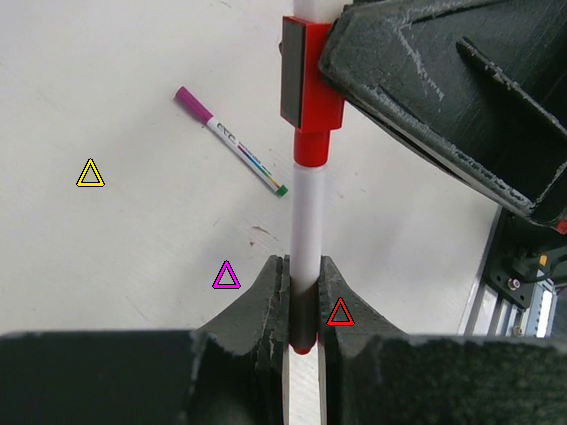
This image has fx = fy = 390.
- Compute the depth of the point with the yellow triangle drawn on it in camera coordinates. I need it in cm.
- approximately 31.8cm
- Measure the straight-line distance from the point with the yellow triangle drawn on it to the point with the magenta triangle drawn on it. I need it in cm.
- approximately 13.6cm
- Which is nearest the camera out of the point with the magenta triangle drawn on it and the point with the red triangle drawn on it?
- the point with the red triangle drawn on it
